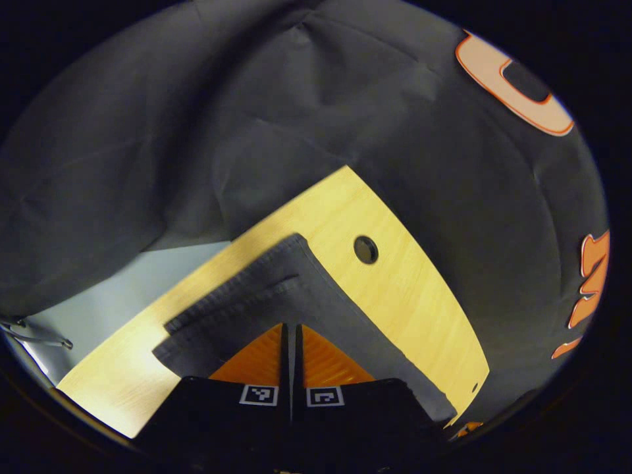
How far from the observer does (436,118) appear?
28.1 centimetres

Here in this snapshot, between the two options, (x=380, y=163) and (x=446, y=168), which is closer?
(x=446, y=168)

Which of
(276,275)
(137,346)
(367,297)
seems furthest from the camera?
(367,297)

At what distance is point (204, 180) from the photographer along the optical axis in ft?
1.877

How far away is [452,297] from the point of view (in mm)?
455

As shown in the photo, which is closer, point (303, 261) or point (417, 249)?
point (303, 261)

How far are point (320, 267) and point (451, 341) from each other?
0.430 m

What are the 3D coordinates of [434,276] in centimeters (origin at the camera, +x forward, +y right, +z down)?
(44.9, 29.3, 10.6)

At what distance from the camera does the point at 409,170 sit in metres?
0.393

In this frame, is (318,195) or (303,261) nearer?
(303,261)

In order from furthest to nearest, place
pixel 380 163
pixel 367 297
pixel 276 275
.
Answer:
pixel 380 163
pixel 367 297
pixel 276 275

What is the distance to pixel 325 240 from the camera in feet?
1.118

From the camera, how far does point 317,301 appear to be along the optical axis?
0.276 m

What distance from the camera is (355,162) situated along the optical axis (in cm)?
46.4

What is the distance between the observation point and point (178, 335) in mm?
166

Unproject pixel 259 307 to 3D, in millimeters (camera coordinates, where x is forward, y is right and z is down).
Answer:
(230, -65, 96)

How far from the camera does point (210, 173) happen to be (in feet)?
1.818

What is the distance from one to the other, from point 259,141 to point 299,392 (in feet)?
1.917

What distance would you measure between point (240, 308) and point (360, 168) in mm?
421

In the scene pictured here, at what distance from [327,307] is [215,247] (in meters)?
0.808

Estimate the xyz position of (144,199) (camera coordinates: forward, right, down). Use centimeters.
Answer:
(44.0, -47.7, -12.5)

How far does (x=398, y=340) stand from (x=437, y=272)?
236 mm

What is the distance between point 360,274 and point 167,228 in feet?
2.407
